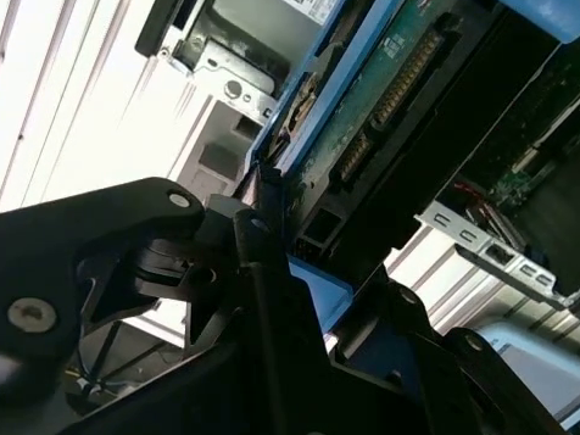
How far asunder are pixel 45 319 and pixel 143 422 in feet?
0.07

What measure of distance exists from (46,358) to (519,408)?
0.09m

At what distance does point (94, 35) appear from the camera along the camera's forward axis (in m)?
0.42

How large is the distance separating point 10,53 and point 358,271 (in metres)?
0.43

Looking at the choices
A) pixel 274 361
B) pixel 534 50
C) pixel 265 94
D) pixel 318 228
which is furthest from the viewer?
pixel 265 94

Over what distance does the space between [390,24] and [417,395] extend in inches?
3.80

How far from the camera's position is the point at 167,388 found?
69mm

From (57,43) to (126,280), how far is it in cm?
40.3

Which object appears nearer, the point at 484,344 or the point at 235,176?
the point at 484,344

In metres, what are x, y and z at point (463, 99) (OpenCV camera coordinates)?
(0.039, -0.027, 0.112)

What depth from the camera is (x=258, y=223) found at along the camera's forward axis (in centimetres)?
11.8

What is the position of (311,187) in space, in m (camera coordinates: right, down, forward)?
(0.006, -0.008, 0.134)

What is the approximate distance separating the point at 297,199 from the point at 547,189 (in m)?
0.40

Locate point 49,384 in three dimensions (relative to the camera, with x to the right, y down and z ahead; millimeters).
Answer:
(-33, 23, 64)

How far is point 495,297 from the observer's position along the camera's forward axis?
0.56 m

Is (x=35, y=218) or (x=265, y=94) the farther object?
(x=265, y=94)

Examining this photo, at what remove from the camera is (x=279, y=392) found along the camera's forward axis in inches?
2.70

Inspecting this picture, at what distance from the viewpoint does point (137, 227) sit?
0.10 meters

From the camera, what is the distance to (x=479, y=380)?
10.8 cm

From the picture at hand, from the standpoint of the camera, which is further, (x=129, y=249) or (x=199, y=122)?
(x=199, y=122)

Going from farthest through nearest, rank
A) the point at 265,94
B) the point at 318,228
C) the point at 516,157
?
the point at 516,157 → the point at 265,94 → the point at 318,228

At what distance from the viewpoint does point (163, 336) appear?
597mm

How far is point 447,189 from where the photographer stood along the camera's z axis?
31.2cm
